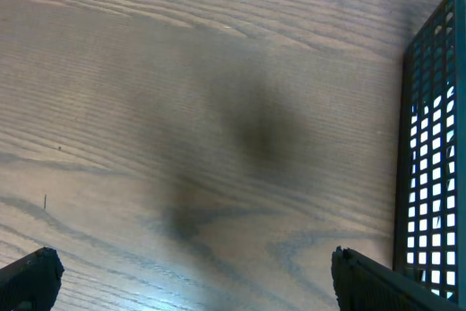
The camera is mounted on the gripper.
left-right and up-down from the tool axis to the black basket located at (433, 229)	right by 0.167m; down by 0.058m
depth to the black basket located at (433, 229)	0.199m
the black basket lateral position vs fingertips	right by 0.167m
